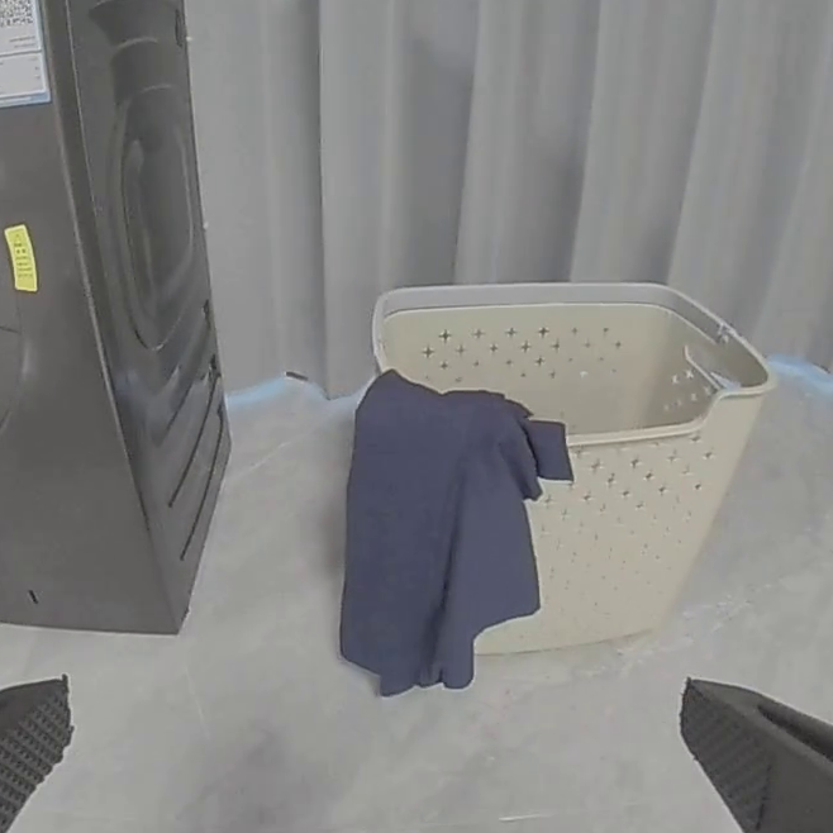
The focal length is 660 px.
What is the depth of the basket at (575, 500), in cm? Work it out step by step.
Physical span ≈ 42.0 cm
Opposite edges: (571, 283), (579, 644)
Span in pixels = sqrt((579 - 571)^2 + (644 - 283)^2) = 361 px
Distance = focal length * physical span / span in pixels = 660 * 42.0 / 361 = 76.8 cm
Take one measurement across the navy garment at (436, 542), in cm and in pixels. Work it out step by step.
Physical span ≈ 16.6 cm
Opposite edges: (347, 524), (534, 563)
Span in pixels = sqrt((534 - 347)^2 + (563 - 524)^2) = 191 px
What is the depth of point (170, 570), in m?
0.704
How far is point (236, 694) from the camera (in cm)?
67.2
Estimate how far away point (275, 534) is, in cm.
90.3
